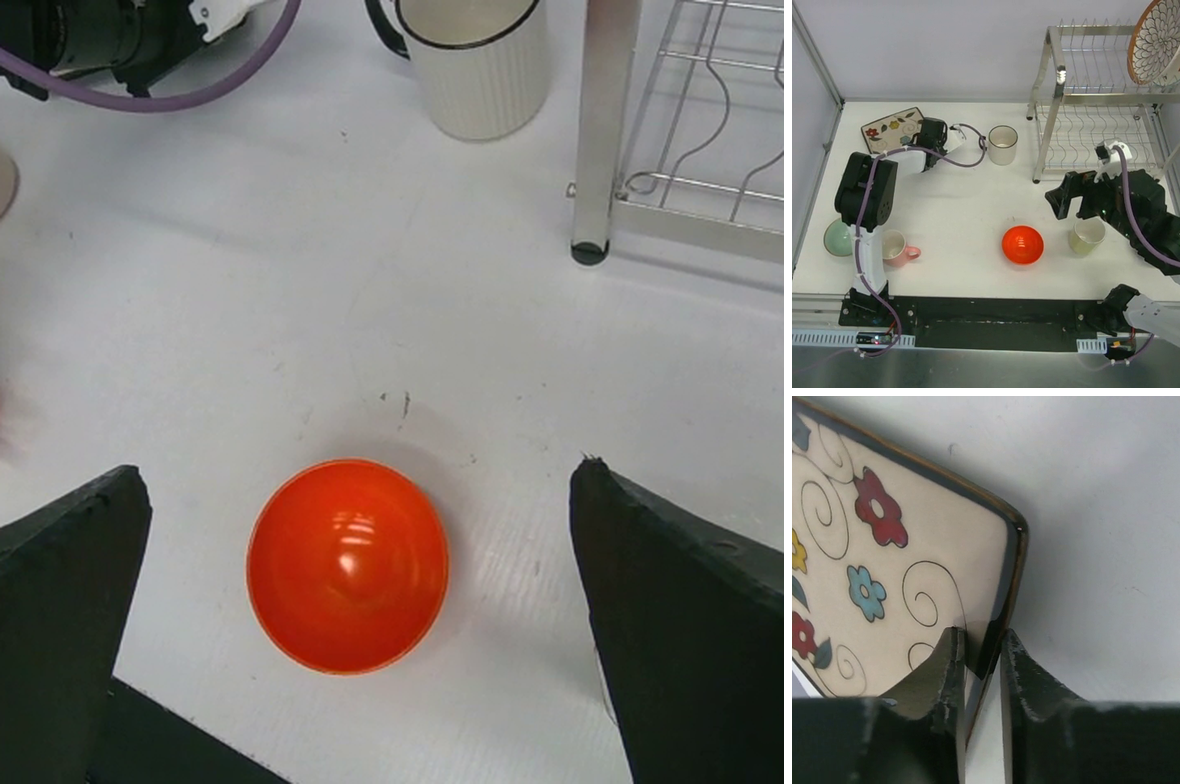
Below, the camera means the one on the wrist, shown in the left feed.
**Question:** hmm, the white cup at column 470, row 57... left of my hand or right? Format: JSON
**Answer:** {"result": "right"}

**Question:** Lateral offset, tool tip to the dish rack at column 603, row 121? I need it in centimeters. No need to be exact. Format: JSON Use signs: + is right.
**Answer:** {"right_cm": 11}

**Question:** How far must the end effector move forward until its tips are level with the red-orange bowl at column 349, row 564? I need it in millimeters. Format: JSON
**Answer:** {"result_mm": 106}

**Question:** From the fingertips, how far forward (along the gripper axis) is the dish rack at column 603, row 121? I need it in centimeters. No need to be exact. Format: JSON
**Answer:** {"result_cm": 23}

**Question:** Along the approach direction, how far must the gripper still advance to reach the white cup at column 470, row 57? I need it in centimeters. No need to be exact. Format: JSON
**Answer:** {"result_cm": 34}

